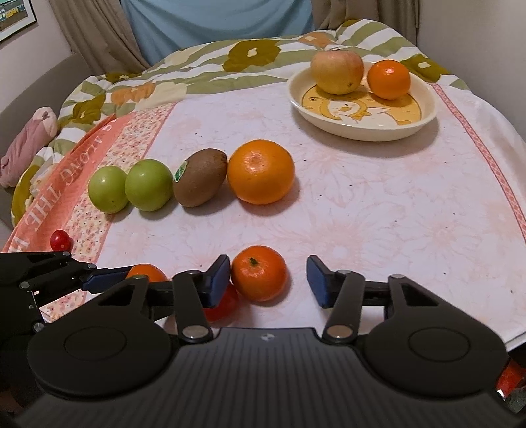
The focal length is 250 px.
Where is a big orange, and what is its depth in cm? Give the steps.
Pixel: (260, 173)
Opposite edges: (227, 172), (294, 172)
Size in pixels = 294 − 227 = 67 px
True size ≈ 5.6 cm
Depth = focal length × true size ÷ size in pixels = 250 × 5.6 ÷ 67 = 20.9 cm
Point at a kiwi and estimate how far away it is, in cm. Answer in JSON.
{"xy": [200, 175], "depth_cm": 20.5}
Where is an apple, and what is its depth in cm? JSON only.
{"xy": [148, 180], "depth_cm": 21.6}
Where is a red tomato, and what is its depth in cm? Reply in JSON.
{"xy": [229, 302], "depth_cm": 15.1}
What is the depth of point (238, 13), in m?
1.153
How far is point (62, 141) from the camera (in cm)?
73.6
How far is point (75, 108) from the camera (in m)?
0.902
